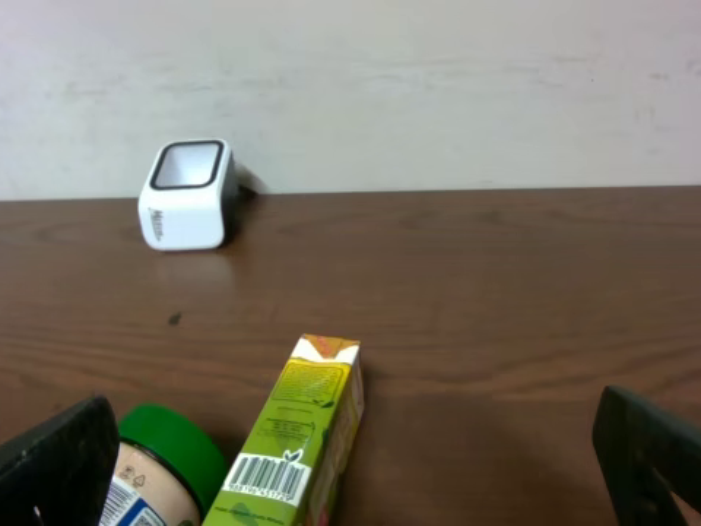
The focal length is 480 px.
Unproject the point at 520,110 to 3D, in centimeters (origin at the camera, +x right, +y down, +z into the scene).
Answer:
(19.7, -17.7, 54.7)

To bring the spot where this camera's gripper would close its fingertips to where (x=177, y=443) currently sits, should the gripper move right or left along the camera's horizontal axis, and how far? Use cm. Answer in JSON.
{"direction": "left", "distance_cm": 8.1}

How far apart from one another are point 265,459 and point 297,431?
0.065 feet

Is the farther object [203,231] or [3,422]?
[203,231]

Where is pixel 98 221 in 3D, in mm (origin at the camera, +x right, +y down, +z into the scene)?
(-316, -52, 589)

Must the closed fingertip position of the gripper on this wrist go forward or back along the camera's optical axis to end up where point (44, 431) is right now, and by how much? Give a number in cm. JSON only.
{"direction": "back", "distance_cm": 1.9}

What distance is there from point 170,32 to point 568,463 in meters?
0.566

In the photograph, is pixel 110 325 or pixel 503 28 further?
pixel 503 28

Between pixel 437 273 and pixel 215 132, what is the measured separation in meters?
0.341

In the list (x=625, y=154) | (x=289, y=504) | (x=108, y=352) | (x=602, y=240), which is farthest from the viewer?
(x=625, y=154)

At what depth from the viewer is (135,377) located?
0.346m

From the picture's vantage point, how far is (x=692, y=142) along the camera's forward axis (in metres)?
0.550

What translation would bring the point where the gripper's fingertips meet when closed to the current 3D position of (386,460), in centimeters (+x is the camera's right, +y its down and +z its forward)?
(2.1, 8.0, 18.0)

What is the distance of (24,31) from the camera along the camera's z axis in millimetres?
547

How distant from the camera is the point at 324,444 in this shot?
8.76 inches

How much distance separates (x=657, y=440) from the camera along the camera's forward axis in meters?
0.077

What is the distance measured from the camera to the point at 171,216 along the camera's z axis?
48.3 centimetres

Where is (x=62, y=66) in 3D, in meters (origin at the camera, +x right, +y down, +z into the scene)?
(-0.349, -0.238, 0.565)

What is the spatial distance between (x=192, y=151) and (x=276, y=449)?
0.403 meters

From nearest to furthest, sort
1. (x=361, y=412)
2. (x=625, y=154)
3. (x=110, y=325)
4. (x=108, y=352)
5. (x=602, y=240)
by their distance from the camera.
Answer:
(x=361, y=412), (x=108, y=352), (x=110, y=325), (x=602, y=240), (x=625, y=154)

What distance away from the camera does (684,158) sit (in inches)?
22.11

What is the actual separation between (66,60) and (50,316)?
33.1 cm

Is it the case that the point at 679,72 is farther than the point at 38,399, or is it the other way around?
the point at 679,72

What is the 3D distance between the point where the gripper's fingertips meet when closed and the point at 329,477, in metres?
0.157

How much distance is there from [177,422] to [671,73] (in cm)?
59.1

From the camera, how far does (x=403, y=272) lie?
0.448 meters

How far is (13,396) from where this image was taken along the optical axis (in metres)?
0.336
